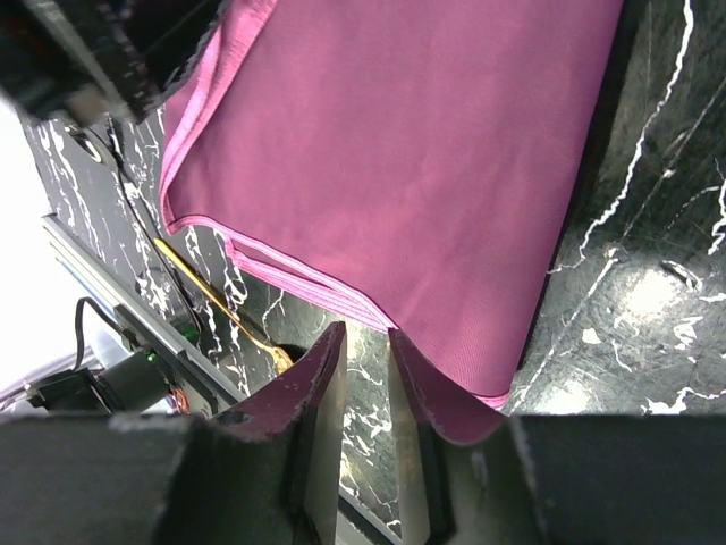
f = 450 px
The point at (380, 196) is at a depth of 20.0 cm.
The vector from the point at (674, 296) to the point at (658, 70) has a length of 6.8 cm.
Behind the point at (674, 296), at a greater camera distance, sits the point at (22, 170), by 43.5 cm.
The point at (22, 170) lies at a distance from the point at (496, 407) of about 66.5 cm.
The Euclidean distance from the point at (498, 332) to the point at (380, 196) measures 7.8 cm.
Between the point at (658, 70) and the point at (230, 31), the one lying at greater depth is the point at (230, 31).
